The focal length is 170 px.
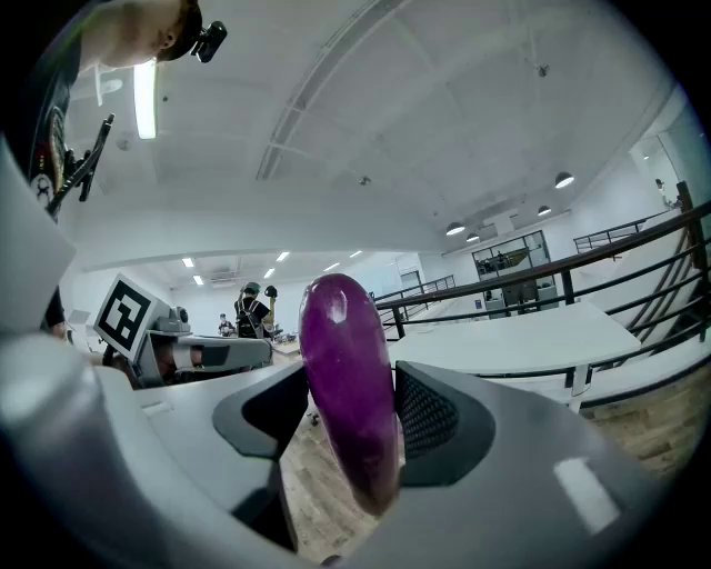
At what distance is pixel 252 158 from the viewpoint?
1947 millimetres

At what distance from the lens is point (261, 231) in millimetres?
2333

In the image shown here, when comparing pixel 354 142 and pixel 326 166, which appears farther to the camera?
pixel 326 166

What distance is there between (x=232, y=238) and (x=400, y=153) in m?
3.25

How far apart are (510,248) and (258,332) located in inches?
357.97

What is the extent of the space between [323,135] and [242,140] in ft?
3.92

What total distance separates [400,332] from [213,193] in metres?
3.19

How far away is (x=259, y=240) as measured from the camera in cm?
229.2

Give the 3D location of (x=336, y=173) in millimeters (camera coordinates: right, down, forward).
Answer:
(-363, -2081, 2892)

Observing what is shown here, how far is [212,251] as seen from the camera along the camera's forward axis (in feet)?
6.13

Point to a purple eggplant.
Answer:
(347,388)

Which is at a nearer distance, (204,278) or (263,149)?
(263,149)

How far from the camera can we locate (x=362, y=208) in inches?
148.68

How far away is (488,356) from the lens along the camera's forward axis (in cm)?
57.6

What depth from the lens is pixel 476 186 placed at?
12.251ft

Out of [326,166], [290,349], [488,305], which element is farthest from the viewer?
[488,305]

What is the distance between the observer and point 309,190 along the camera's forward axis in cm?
294.9

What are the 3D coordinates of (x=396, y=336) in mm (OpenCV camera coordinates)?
(920, 1211, 3608)
